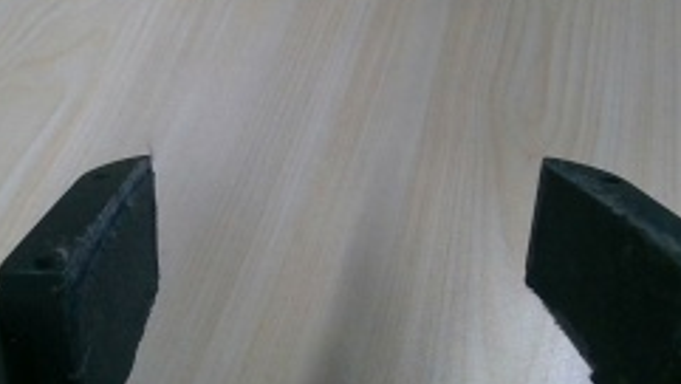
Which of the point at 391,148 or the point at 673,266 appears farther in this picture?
the point at 391,148

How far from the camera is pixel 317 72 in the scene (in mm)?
222

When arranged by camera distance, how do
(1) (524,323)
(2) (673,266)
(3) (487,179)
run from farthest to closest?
(3) (487,179) > (1) (524,323) > (2) (673,266)

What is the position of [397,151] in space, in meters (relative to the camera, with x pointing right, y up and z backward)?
(0.018, 0.014, -0.206)

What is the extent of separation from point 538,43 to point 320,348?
143 mm

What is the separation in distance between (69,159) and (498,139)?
0.472 ft

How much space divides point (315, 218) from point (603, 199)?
110 millimetres

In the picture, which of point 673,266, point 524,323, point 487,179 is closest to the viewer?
point 673,266

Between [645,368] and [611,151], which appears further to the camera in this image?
[611,151]

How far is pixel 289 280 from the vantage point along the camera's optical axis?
0.180 meters

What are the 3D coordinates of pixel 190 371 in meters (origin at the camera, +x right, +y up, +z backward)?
(-0.041, -0.048, -0.165)

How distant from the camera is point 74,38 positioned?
224 millimetres

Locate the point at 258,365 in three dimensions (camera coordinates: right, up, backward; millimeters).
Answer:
(-22, -47, -167)

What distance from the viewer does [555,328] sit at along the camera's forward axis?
0.584 ft

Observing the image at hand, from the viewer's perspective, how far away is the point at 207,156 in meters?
0.200

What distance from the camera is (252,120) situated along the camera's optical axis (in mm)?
209

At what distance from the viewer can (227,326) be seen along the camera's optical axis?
17.2cm

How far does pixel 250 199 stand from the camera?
193 mm

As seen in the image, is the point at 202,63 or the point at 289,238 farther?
the point at 202,63

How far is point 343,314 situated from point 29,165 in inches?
4.46

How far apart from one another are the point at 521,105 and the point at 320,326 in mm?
107

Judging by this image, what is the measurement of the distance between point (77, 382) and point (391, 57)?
180 millimetres

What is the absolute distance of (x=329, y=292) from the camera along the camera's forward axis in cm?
17.9
